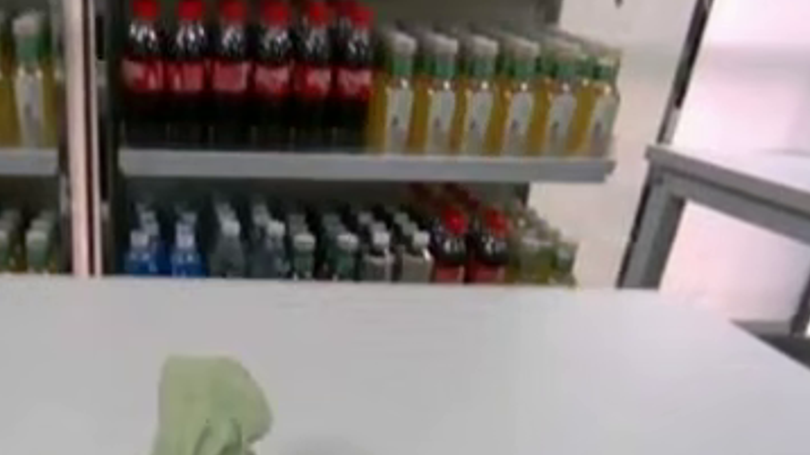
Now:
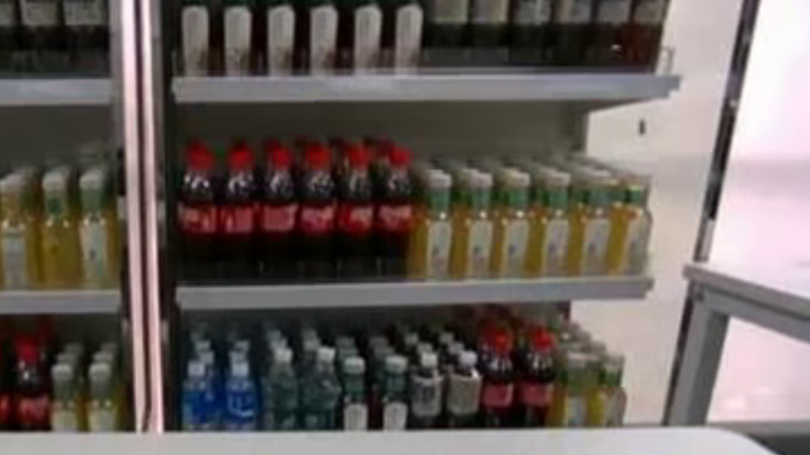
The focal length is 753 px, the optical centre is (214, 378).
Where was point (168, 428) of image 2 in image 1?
hidden
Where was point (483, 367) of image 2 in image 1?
[435, 248]
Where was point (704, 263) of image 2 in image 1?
[667, 145]
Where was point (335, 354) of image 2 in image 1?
[285, 229]
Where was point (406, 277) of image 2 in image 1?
[362, 149]
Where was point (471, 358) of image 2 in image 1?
[424, 239]
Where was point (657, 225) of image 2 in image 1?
[623, 106]
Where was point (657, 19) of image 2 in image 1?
out of view
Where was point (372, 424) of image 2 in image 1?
hidden
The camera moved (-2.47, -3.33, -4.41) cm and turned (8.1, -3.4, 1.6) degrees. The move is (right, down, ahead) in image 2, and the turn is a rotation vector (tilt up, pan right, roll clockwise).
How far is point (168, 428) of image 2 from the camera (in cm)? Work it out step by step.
In image 1: hidden, so can't triangulate
Depth ≈ 139.4 cm
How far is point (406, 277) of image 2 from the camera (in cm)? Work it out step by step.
In image 1: (362, 149)
Lens distortion: small
Without the rotation = (362, 149) rotated by (-8.1, 3.4, -1.6) degrees = (399, 255)
Parallax in y = 255 - 277 = -22 px
Pixels from centre = 255 - 378 = -123 px
Depth = (focal length × move down - pixels from centre × move ahead) / parallax = (753 × (-3.33) - (-123) × (-4.41)) / (-22) = (-2507.49 - 542.43) / (-22) = -3049.92 / (-22) = 138.6 cm
